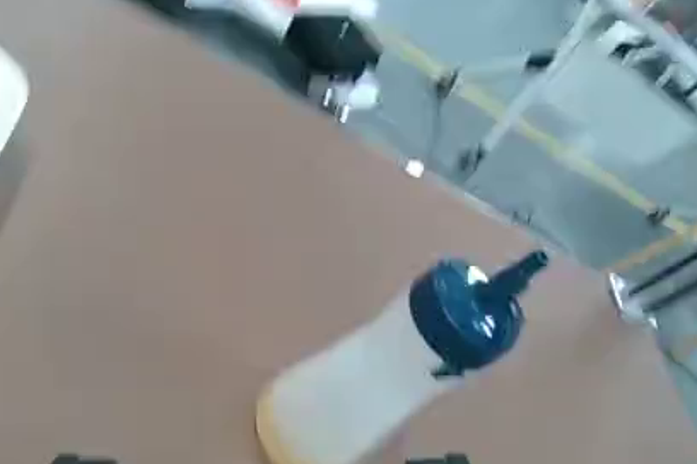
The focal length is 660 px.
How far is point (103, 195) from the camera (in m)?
0.431
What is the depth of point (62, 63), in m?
0.479
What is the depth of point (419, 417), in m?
0.480
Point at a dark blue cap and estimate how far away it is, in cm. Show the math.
Location: (465, 313)
Edges: (477, 269), (486, 364)
Size in the image = √((486 - 477)² + (364 - 269)²) = 95 px
Real size ≈ 4.7 cm
Depth = focal length · real size / size in the image = 660 · 4.7 / 95 = 32.7 cm
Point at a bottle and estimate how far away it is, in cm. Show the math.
Location: (337, 405)
Edges: (376, 316), (437, 396)
Size in the image = √((437 - 376)² + (396 - 316)²) = 101 px
Real size ≈ 5.0 cm
Depth = focal length · real size / size in the image = 660 · 5.0 / 101 = 32.7 cm
